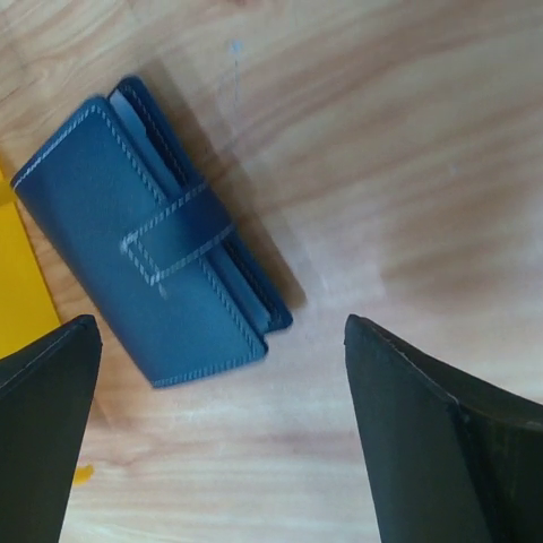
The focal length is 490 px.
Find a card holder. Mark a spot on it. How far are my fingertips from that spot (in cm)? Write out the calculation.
Where the fingertips would meet: at (201, 327), depth ≈ 14.9 cm
Card holder: at (125, 206), depth ≈ 16.6 cm
Forward = object depth − fingertip depth = 16.6 − 14.9 = 1.7 cm
Right of the fingertips ≈ -2.7 cm
Down from the fingertips ≈ -3.9 cm
Total distance = √(forward² + right² + down²) = √(1.7² + (-2.7)² + (-3.9)²) = 5.0 cm
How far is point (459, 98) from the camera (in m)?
0.13
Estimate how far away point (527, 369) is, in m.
0.15
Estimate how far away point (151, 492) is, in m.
0.27
